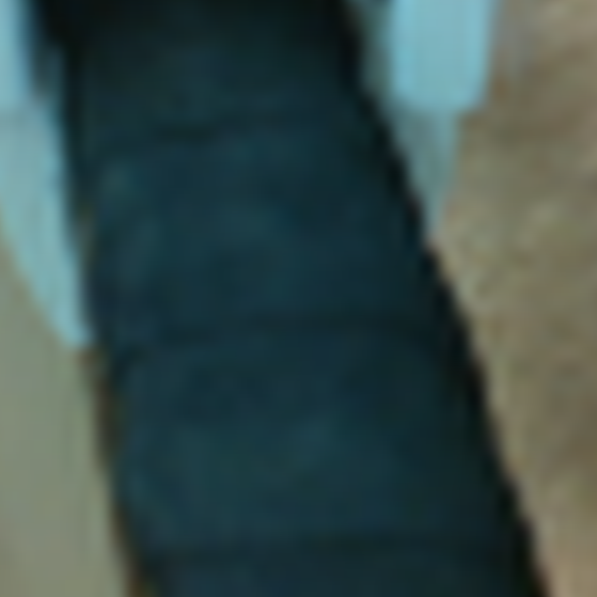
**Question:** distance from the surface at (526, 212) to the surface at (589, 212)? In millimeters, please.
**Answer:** 11 millimeters

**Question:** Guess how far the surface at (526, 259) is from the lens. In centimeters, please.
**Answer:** 30 centimeters

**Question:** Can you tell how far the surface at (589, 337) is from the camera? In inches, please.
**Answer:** 11 inches

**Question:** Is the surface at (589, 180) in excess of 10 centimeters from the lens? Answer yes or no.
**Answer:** Yes

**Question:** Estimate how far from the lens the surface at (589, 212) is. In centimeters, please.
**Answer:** 30 centimeters

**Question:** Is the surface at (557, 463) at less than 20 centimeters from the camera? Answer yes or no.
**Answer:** No

